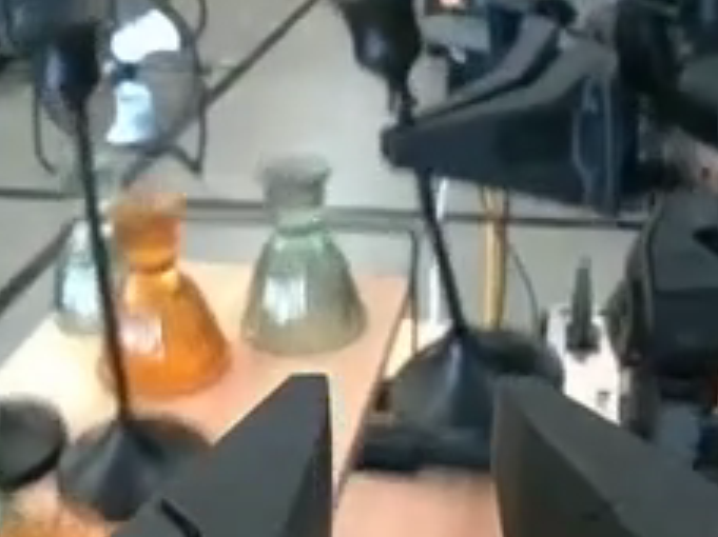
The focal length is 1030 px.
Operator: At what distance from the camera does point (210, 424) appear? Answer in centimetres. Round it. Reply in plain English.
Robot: The depth of point (210, 424) is 49 cm.
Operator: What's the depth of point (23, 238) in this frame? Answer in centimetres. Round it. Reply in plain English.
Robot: Point (23, 238) is at a depth of 298 cm.
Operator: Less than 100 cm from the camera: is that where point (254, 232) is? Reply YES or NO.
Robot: NO
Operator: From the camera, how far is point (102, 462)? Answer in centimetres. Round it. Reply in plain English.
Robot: The distance between the lens and point (102, 462) is 44 cm.
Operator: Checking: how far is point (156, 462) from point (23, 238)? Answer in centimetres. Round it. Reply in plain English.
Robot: The Euclidean distance from point (156, 462) to point (23, 238) measures 270 cm.
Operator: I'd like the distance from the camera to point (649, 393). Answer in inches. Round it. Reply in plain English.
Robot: Seen from the camera, point (649, 393) lies at a depth of 25 in.
